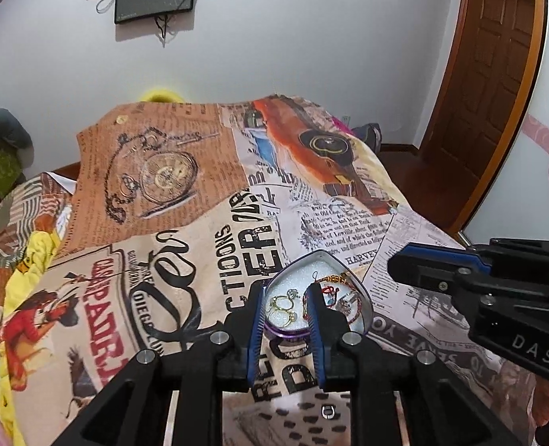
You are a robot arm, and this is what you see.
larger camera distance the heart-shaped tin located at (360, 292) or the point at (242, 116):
the point at (242, 116)
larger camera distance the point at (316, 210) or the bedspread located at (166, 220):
the bedspread located at (166, 220)
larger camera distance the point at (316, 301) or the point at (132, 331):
the point at (132, 331)
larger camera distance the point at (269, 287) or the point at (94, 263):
the point at (94, 263)
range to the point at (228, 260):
25 centimeters
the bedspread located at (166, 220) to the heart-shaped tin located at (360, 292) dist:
35 centimeters
